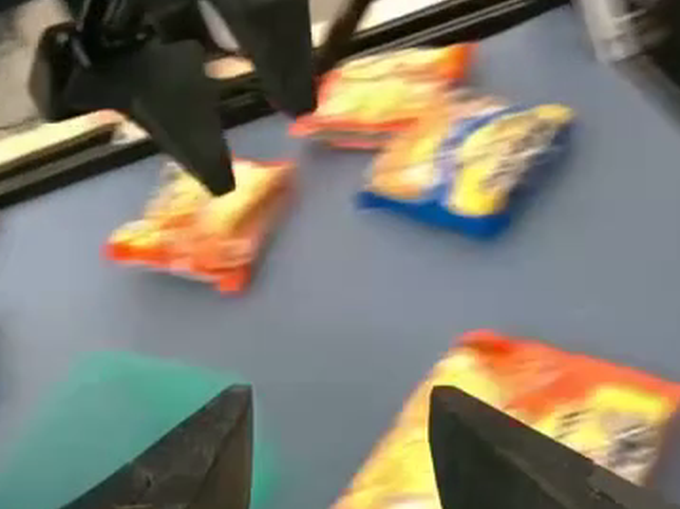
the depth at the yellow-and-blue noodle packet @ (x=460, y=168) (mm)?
416 mm
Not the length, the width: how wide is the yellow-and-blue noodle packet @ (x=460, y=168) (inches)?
4.2 in
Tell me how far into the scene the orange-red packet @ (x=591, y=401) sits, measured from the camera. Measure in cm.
28.0 cm
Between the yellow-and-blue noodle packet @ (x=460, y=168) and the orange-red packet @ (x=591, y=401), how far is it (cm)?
19.4 cm
